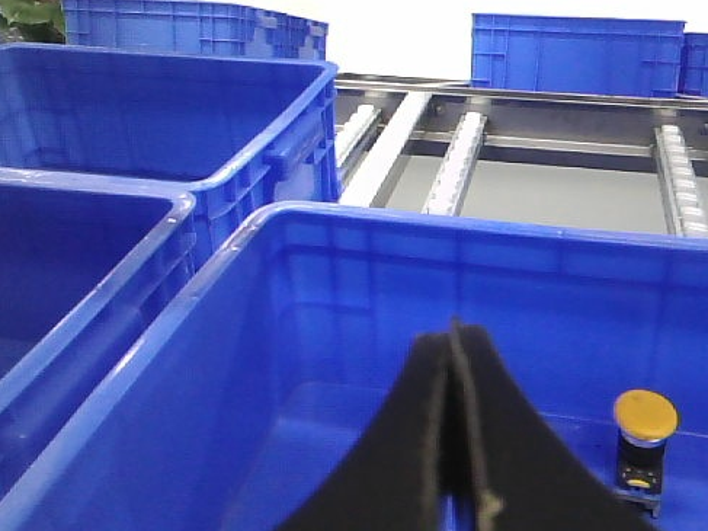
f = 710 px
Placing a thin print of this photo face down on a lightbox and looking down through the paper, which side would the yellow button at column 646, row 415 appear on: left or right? Left.
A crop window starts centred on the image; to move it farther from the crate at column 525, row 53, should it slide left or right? Left.
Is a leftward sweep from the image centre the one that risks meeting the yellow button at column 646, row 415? No.
